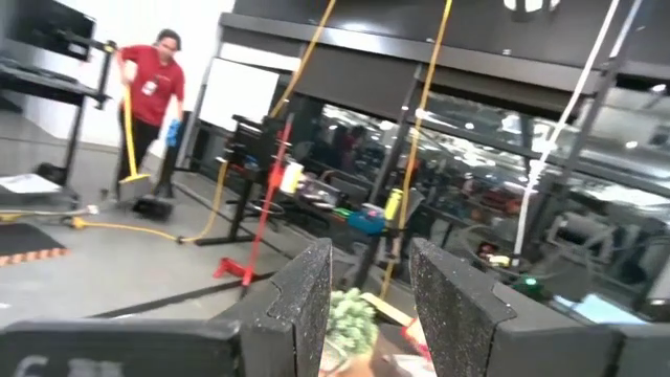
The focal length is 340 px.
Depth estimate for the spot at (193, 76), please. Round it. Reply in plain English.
The spot at (193, 76) is at a depth of 461cm.
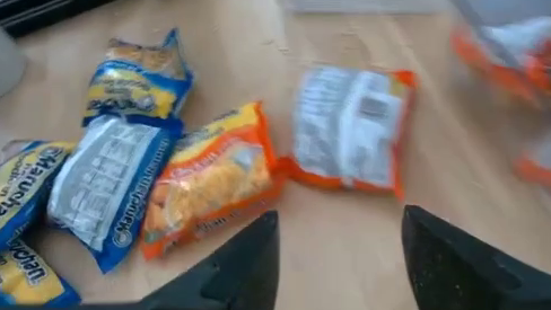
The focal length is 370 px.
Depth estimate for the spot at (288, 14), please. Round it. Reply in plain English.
The spot at (288, 14) is at a depth of 46cm.
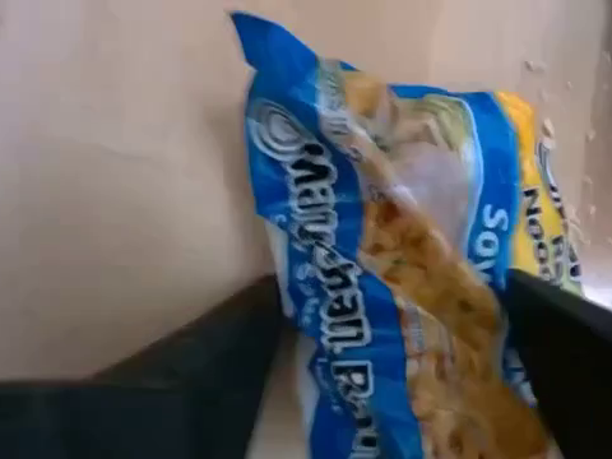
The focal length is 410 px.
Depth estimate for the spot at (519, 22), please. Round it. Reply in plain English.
The spot at (519, 22) is at a depth of 15cm.
